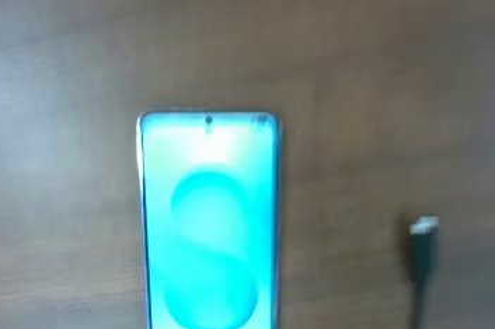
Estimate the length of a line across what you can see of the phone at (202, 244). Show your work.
Physical span ≈ 6.9 cm
Opposite edges: (145, 244), (276, 244)
Span in the image = 276 − 145 = 131 px
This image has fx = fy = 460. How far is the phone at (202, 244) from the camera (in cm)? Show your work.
Distance from the camera = focal length × physical span ÷ span in the image = 460 × 6.9 ÷ 131 = 24.2 cm
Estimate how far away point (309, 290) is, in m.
0.251
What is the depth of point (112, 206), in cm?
24.0
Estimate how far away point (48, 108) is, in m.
0.228
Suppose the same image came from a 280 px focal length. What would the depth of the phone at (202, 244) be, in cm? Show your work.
Distance from the camera = focal length × physical span ÷ span in the image = 280 × 6.9 ÷ 131 = 14.7 cm
